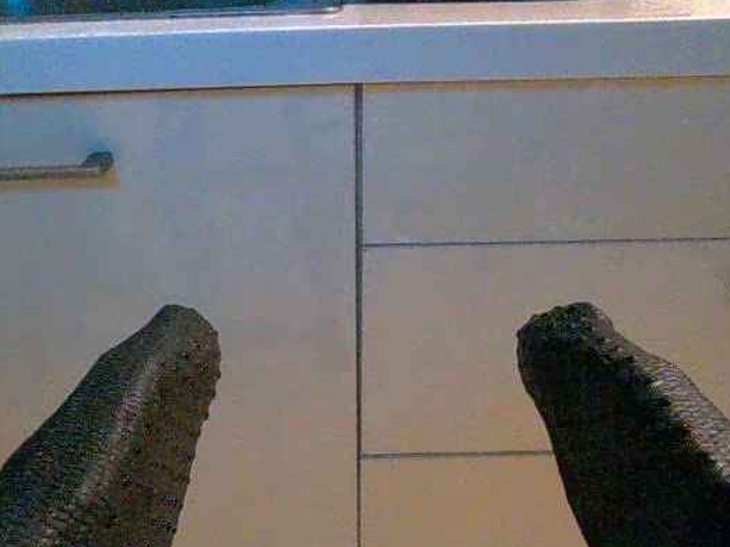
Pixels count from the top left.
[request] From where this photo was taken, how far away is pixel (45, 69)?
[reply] Approx. 37.2 centimeters
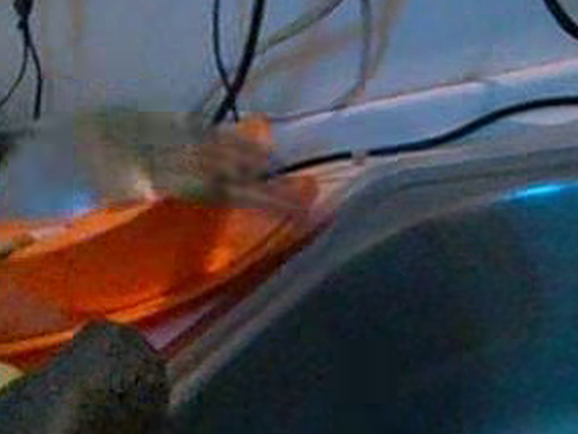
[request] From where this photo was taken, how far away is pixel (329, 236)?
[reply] Approx. 44.9 centimeters
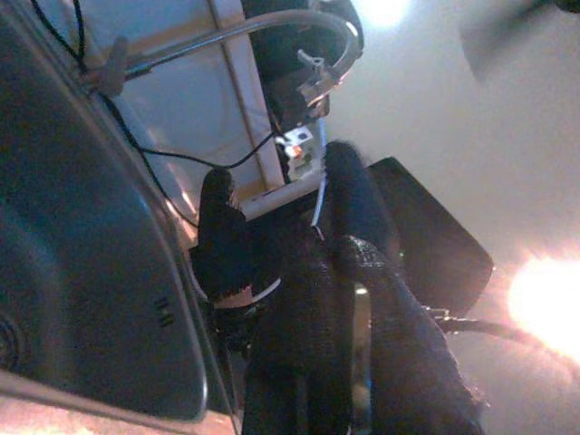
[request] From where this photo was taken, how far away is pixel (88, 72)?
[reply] Approx. 43.2 centimeters
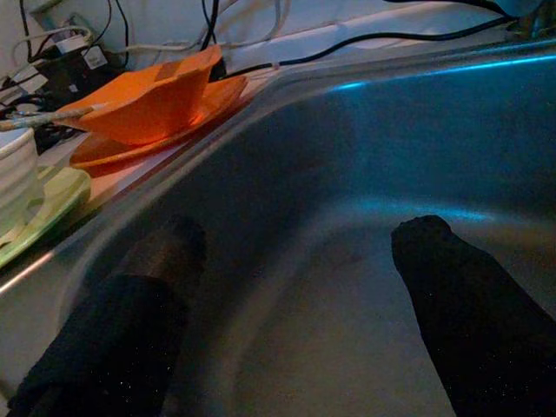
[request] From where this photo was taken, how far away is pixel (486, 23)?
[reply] Approx. 33.3 centimeters
